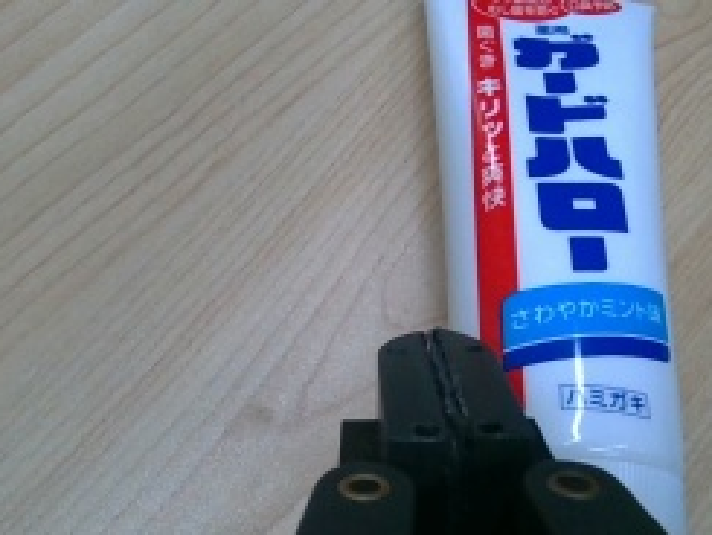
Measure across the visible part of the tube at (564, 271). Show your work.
True span ≈ 4.0 cm
Endpoints: (449, 280), (664, 265)
Span in the image = √((664 - 449)² + (280 - 265)²) = 216 px
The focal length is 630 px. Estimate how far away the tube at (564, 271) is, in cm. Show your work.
Distance = focal length × true span / span in the image = 630 × 4.0 / 216 = 11.7 cm
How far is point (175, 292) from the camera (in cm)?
14.1
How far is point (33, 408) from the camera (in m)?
0.132
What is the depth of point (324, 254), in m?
0.145
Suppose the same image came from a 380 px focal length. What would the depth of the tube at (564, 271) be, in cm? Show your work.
Distance = focal length × true span / span in the image = 380 × 4.0 / 216 = 7.0 cm
